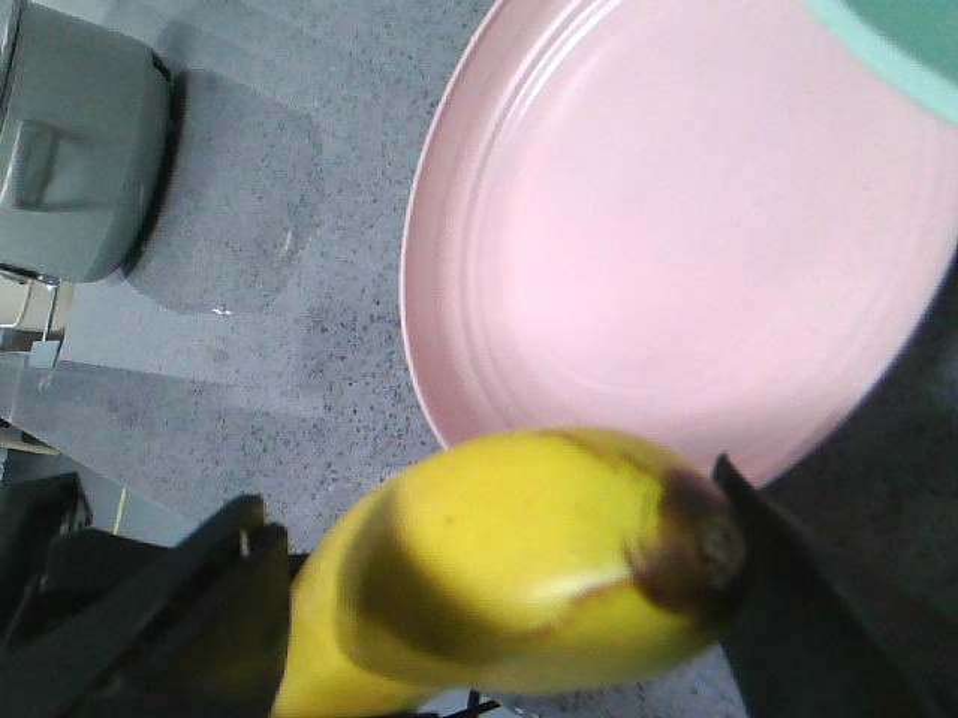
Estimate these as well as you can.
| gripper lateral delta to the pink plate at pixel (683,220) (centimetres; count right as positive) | 6 |
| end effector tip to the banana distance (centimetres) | 3 |
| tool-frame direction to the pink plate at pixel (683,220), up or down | up |
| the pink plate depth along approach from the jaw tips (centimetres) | 12 |
